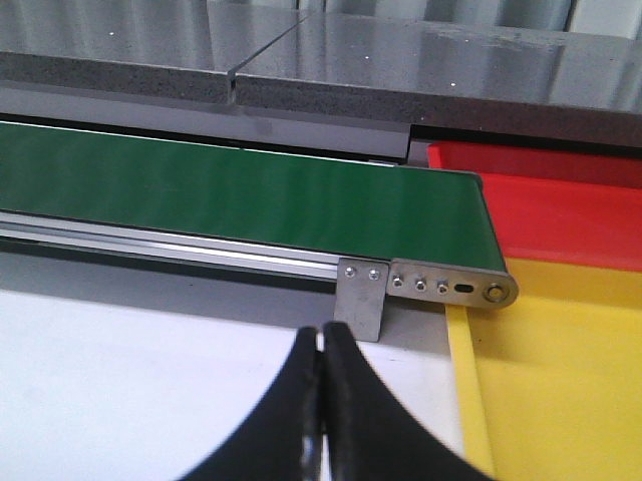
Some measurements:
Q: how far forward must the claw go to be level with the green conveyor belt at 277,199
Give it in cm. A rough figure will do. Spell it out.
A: Twenty-seven centimetres
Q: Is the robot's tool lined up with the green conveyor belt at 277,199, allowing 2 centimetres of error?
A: No
